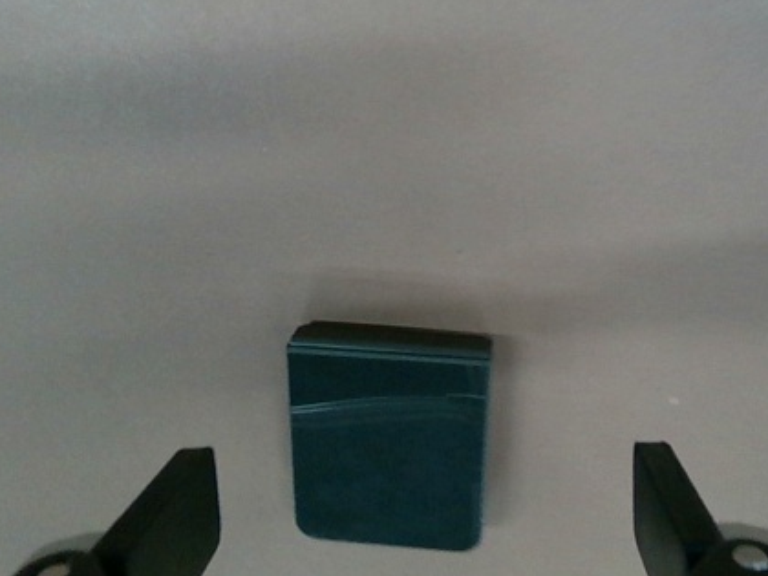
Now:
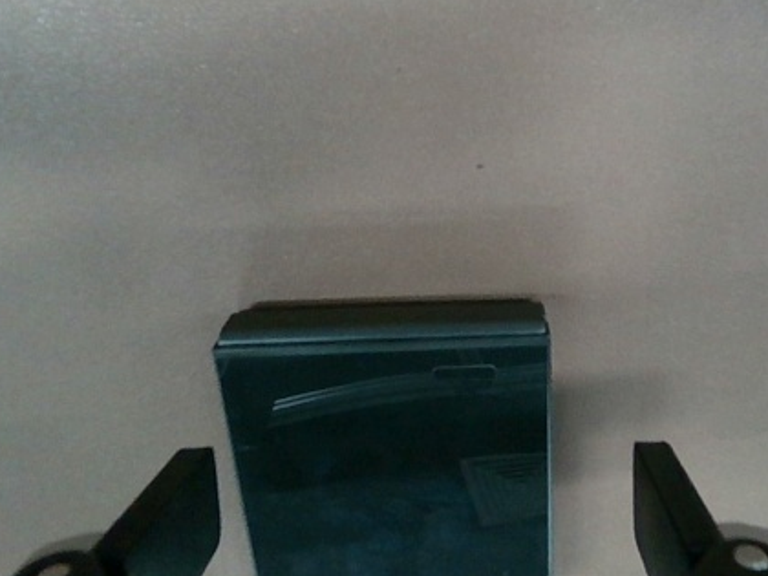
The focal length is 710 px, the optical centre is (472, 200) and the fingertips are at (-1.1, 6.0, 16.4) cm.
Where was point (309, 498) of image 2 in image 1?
[334, 448]
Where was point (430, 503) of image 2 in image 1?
[407, 459]
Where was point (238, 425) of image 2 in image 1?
[296, 397]
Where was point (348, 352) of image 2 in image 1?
[368, 357]
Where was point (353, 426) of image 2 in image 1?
[365, 405]
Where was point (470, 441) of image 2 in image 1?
[435, 422]
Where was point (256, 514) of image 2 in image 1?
[299, 456]
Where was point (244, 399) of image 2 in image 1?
[301, 380]
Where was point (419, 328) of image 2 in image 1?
[413, 348]
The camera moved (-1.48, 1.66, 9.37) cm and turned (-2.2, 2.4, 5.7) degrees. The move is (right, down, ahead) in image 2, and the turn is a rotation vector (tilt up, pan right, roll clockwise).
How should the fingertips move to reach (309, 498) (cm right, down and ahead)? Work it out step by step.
In image 1: (334, 448)
Lens distortion: small
Corrected for the turn = (334, 448) rotated by (2.2, -2.4, -5.7) degrees = (329, 434)
Shift in y = 434 - 498 = -64 px
Pixels from centre = 434 - 200 = 234 px
Depth = (focal length * move down - pixels from centre * move ahead) / shift = (710 * 1.66 - 234 * 9.37) / (-64) = (1178.6 - 2192.58) / (-64) = -1013.98 / (-64) = 15.8 cm
Right of the camera = (x - centre x) * depth / focal length = (309 - 472) * 15.8 / 710 = -3.6 cm
Down from the camera = (y - centre y) * depth / focal length = (498 - 200) * 15.8 / 710 = 6.6 cm
Offset = (right, down, depth) - fingertips = (-3.6, 6.6, 15.8) - (-1.1, 6.0, 16.4) = (-2.5, 0.6, -0.6) cm
Is that point where the fingertips would close? maybe
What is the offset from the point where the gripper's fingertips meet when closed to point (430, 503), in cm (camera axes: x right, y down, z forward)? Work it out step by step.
In image 1: (407, 459)
Lens distortion: small
Corrected for the turn = (407, 459) rotated by (2.2, -2.4, -5.7) degrees = (403, 436)
Shift in y = 436 - 503 = -67 px
Pixels from centre = 436 - 200 = 236 px
Depth = (focal length * move down - pixels from centre * move ahead) / shift = (710 * 1.66 - 236 * 9.37) / (-67) = (1178.6 - 2211.32) / (-67) = -1032.72 / (-67) = 15.4 cm
Right of the camera = (x - centre x) * depth / focal length = (430 - 472) * 15.4 / 710 = -0.9 cm
Down from the camera = (y - centre y) * depth / focal length = (503 - 200) * 15.4 / 710 = 6.6 cm
Offset = (right, down, depth) - fingertips = (-0.9, 6.6, 15.4) - (-1.1, 6.0, 16.4) = (0.2, 0.6, -1.0) cm
Is that point where the fingertips would close? yes
